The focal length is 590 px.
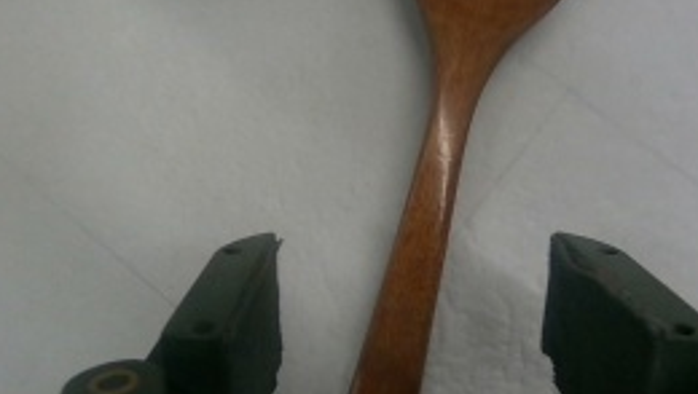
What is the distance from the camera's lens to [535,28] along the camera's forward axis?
0.136 meters

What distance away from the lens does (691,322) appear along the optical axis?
6.7cm

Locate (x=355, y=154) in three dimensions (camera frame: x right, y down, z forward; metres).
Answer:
(0.002, -0.009, 0.132)

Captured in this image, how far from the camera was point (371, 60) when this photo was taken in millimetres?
136

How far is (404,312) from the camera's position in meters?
0.117

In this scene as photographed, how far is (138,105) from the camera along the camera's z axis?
0.447 feet

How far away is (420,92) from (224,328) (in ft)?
0.266

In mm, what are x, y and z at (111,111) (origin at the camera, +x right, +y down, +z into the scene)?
(-54, -19, 136)

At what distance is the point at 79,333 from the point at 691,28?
15.3 cm

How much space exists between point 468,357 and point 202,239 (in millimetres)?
63

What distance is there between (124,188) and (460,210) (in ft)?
0.246

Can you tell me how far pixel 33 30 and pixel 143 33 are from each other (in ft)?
0.086

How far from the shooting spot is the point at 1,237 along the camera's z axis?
132 mm

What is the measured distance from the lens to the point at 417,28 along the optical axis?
0.449 feet

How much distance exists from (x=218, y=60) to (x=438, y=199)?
2.37 inches

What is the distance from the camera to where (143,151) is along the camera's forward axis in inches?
5.28

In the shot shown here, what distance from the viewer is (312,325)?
125mm

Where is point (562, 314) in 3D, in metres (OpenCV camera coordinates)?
(0.033, 0.018, 0.087)
